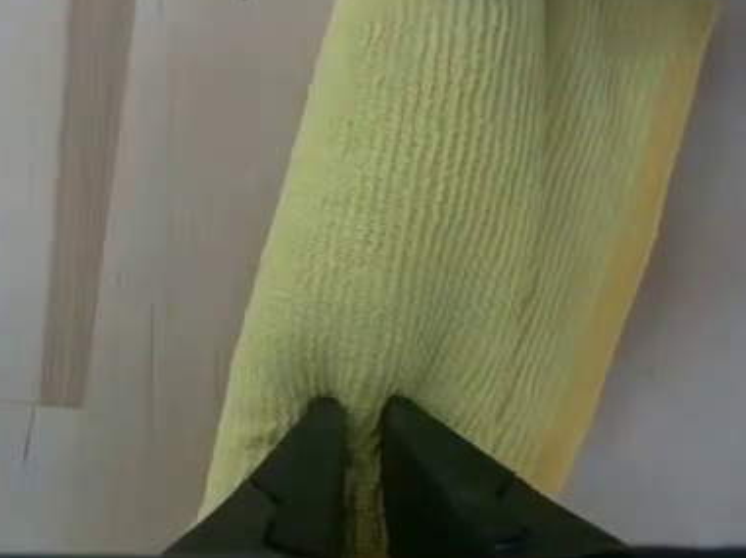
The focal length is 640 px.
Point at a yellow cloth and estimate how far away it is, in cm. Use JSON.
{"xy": [455, 259], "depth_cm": 11.0}
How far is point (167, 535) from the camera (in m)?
0.12
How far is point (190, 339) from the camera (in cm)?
11.9
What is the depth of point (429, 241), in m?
0.11
